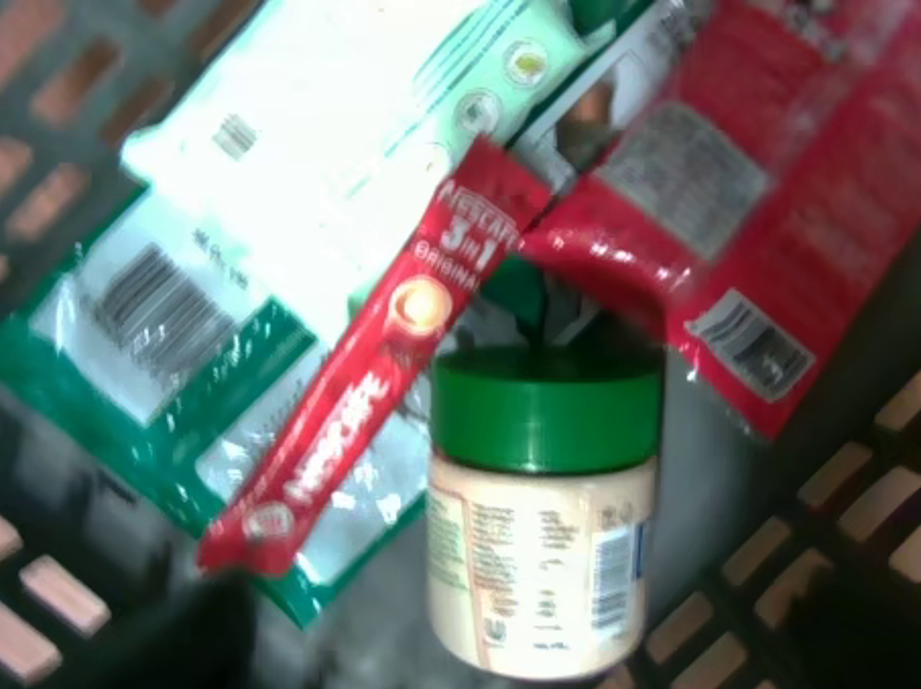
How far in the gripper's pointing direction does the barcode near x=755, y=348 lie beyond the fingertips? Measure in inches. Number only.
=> 4.8
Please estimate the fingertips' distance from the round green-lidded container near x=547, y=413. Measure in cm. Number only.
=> 7.2
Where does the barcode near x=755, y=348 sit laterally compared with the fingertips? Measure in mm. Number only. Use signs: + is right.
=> 76
